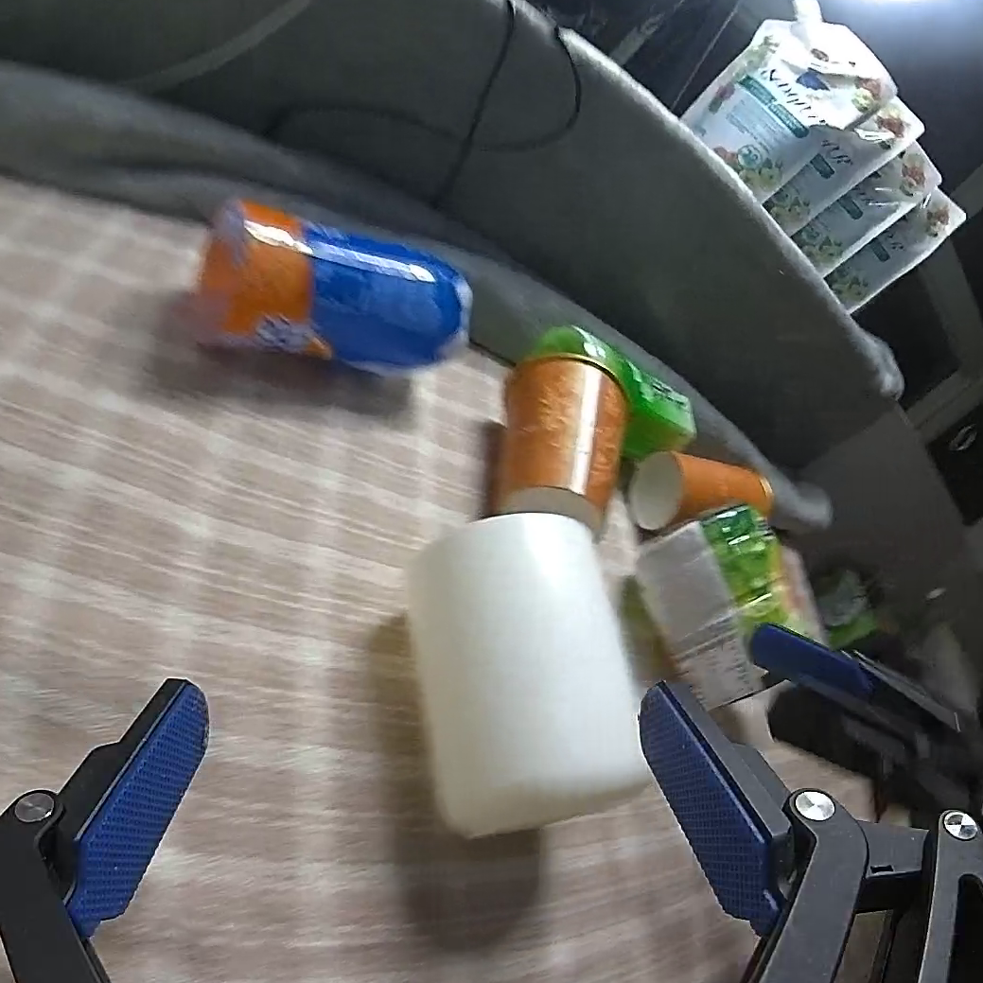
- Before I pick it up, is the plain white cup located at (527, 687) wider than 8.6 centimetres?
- no
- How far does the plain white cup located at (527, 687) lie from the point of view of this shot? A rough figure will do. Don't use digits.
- sixteen centimetres
